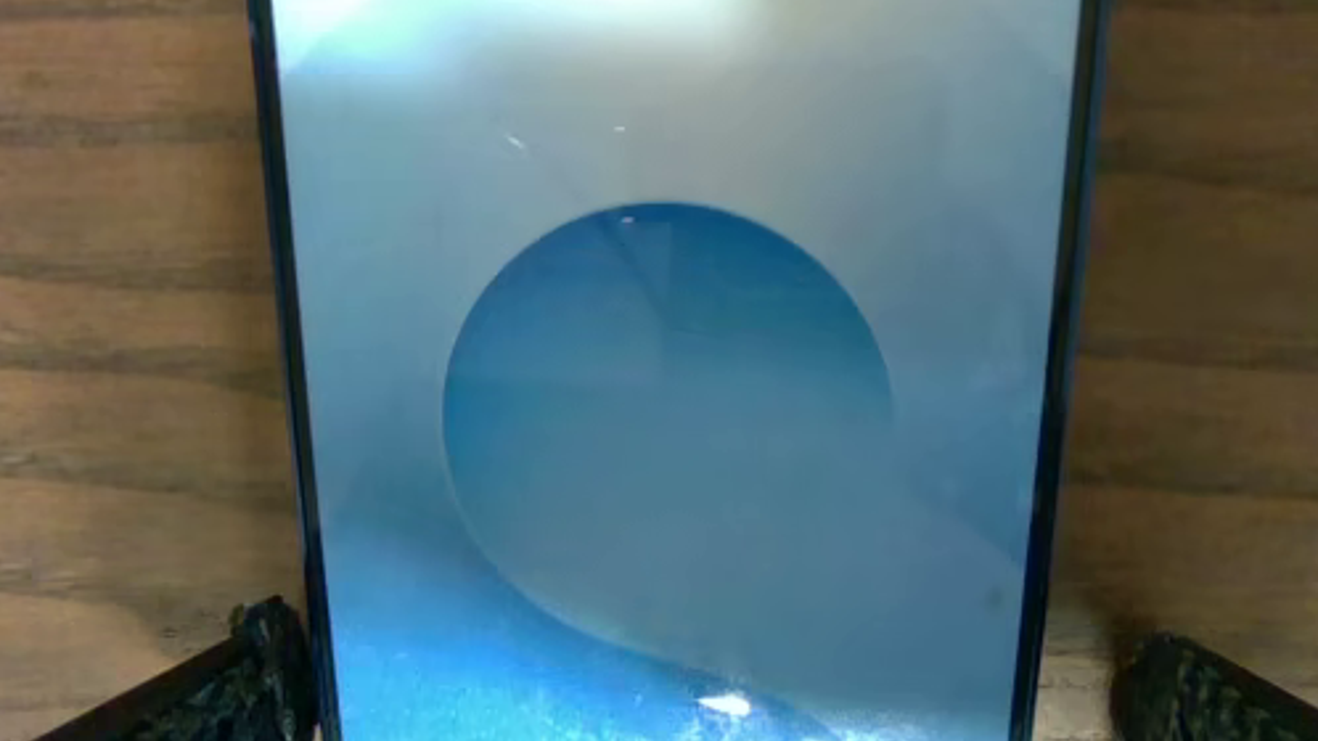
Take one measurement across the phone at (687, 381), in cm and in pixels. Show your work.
Actual span ≈ 7.4 cm
Edge pixels: (289, 381), (1065, 381)
Span in pixels = 1065 - 289 = 776 px
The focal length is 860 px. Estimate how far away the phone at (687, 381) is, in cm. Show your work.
Depth = focal length · actual span / span in pixels = 860 · 7.4 / 776 = 8.2 cm
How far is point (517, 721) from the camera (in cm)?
8.9
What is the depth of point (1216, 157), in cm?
8.3
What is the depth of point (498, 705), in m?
0.089
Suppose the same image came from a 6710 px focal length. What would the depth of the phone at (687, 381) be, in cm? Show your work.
Depth = focal length · actual span / span in pixels = 6710 · 7.4 / 776 = 64.0 cm
